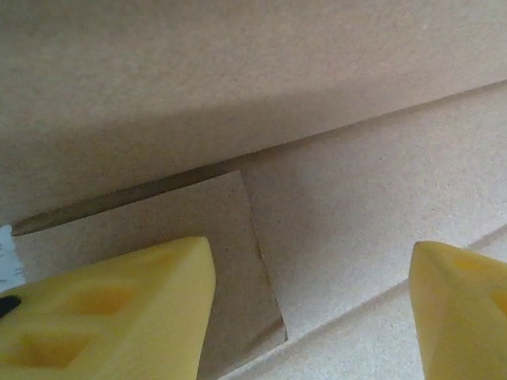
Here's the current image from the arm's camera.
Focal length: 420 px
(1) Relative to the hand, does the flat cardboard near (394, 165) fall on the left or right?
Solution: right
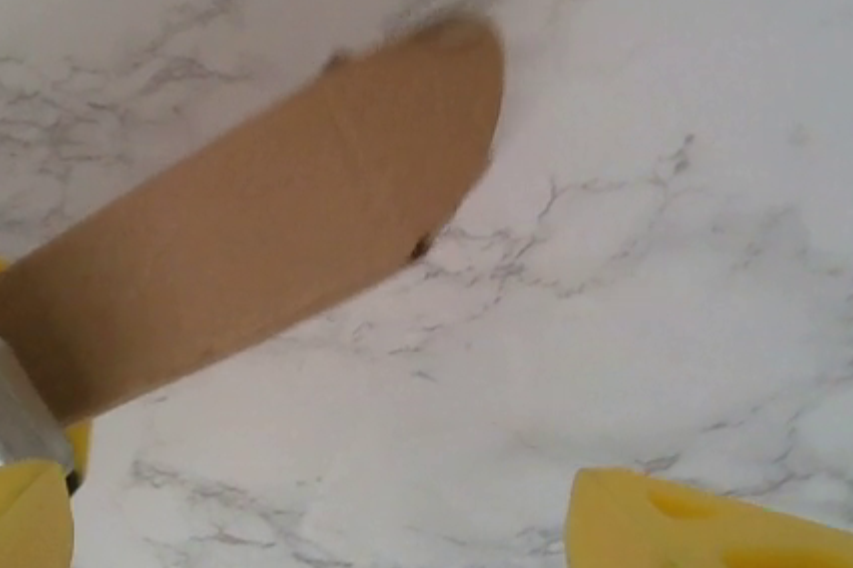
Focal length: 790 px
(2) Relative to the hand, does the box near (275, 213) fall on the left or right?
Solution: left
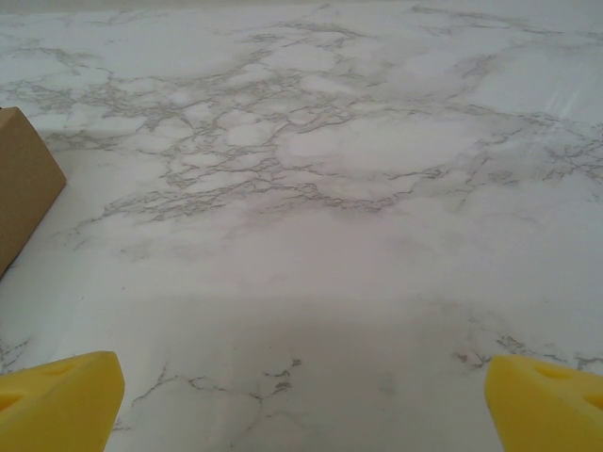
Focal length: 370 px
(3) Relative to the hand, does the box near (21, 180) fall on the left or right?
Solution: left
